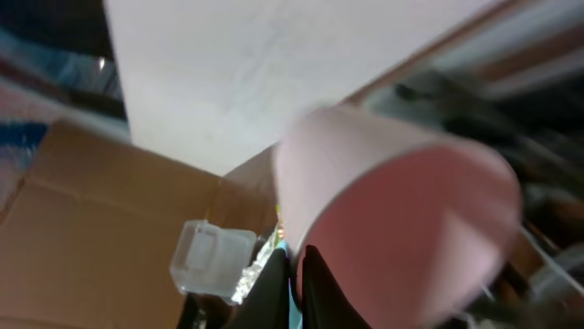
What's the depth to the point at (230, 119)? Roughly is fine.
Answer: The distance from the camera to the point at (230, 119) is 65 centimetres.
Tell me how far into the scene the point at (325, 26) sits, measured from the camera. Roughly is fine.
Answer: Seen from the camera, the point at (325, 26) lies at a depth of 33 centimetres.
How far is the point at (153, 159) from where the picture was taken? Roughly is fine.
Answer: From the viewpoint of this photo, the point at (153, 159) is 112 centimetres away.
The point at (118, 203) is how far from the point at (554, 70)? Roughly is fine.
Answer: A string stretched from the point at (554, 70) to the point at (118, 203) would measure 117 centimetres.
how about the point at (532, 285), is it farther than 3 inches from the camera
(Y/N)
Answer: Y
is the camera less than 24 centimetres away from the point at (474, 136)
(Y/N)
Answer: Y
